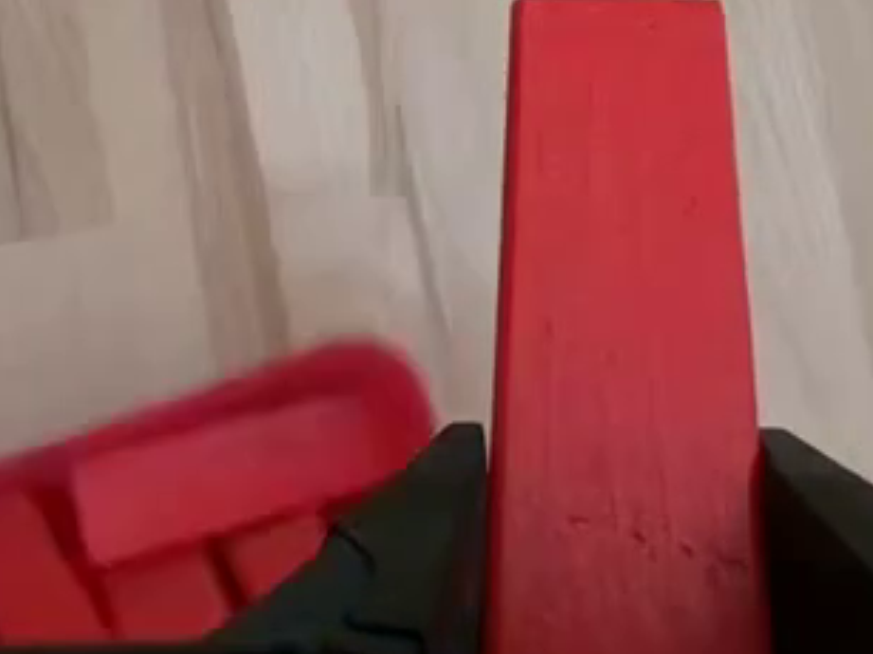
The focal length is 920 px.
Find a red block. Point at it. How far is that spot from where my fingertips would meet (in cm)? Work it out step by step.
Where the fingertips would meet: pixel (637, 460), depth ≈ 10.9 cm
Red block: pixel (629, 609), depth ≈ 8.9 cm
Forward = object depth - fingertip depth = 8.9 - 10.9 = -2.0 cm
Right of the fingertips ≈ -0.3 cm
Down from the fingertips ≈ 1.1 cm
Straight-line distance = sqrt(forward^2 + right^2 + down^2) = sqrt((-2.0)^2 + (-0.3)^2 + 1.1^2) = 2.3 cm
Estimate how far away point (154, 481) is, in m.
0.266
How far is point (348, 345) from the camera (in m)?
0.291
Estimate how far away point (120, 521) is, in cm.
26.2
